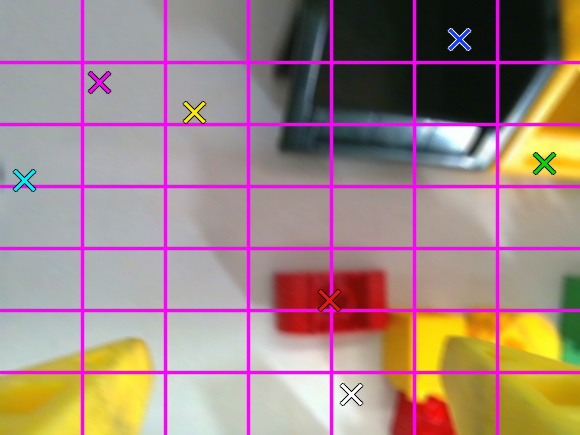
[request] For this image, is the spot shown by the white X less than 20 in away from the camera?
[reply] Yes
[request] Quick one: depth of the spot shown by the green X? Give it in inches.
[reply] 8.3
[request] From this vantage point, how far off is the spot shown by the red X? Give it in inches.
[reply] 7.4
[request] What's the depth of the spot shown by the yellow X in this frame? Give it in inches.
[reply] 8.1
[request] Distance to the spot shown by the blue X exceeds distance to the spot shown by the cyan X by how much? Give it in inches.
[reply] 1.6
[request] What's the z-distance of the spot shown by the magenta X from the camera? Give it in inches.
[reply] 7.7
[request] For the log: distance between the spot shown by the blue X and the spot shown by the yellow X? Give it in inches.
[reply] 6.5
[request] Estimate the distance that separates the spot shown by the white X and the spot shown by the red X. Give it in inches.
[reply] 2.5
